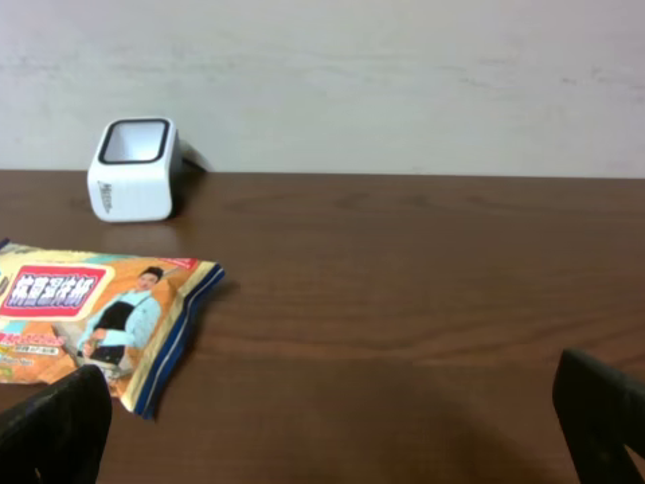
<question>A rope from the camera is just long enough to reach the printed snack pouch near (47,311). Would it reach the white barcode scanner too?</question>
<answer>no</answer>
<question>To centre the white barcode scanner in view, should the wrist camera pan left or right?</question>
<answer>left</answer>
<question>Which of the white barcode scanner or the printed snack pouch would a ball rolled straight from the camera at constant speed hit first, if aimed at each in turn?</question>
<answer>the printed snack pouch</answer>
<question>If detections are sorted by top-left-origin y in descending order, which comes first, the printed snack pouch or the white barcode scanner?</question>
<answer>the printed snack pouch</answer>
